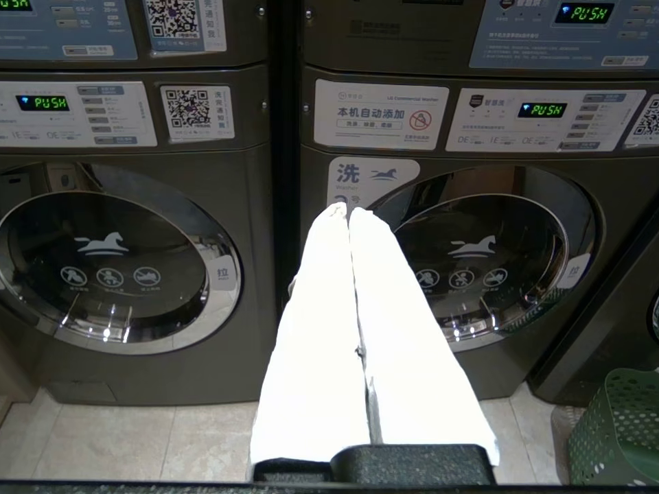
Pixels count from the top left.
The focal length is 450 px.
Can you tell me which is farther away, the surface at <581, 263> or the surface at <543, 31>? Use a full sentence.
Of the surface at <581, 263> and the surface at <543, 31>, the more remote from the camera is the surface at <581, 263>.
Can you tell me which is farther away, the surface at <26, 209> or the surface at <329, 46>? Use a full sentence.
Of the surface at <26, 209> and the surface at <329, 46>, the more remote from the camera is the surface at <26, 209>.
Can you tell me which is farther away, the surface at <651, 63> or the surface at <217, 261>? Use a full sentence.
Of the surface at <651, 63> and the surface at <217, 261>, the more remote from the camera is the surface at <217, 261>.
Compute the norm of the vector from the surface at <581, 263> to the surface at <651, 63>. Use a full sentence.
Taking depth into account, the surface at <581, 263> and the surface at <651, 63> are 425 mm apart.
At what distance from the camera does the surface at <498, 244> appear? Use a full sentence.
The picture puts the surface at <498, 244> at a depth of 909 mm.
